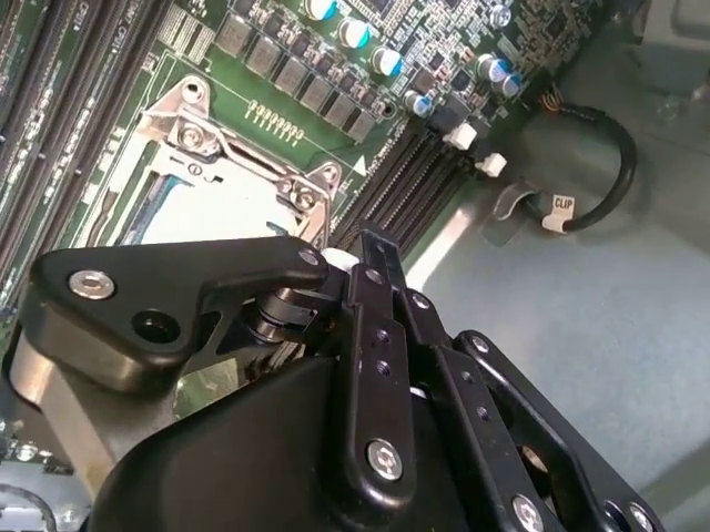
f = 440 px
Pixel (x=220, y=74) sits 14.1 centimetres from the camera.
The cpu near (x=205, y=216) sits 15.8 centimetres from the camera.
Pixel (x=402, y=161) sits 17.7 centimetres from the camera.
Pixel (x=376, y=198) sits 18.4 centimetres from the camera.
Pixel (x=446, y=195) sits 19.0 centimetres from the camera.
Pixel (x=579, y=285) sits 15.0 centimetres from the camera.
